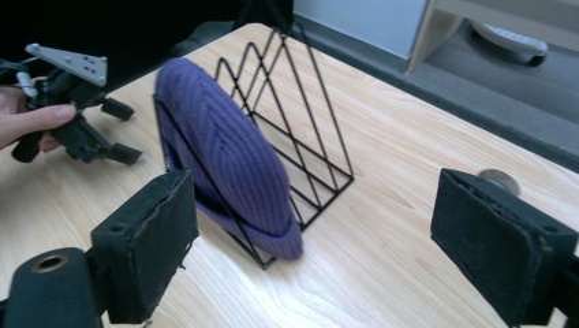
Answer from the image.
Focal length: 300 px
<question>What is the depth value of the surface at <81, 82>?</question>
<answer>roughly 34.3 centimeters</answer>
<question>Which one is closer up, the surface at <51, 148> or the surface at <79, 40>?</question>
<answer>the surface at <51, 148></answer>
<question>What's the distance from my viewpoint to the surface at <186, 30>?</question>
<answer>roughly 163.0 centimeters</answer>
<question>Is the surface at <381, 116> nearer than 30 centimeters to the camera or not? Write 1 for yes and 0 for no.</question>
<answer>0</answer>
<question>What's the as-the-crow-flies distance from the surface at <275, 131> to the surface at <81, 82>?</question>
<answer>roughly 24.6 centimeters</answer>
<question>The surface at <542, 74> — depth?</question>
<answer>roughly 143.2 centimeters</answer>
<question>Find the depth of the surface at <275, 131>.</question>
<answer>roughly 43.6 centimeters</answer>
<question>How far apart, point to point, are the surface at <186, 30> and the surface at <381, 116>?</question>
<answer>roughly 152.8 centimeters</answer>
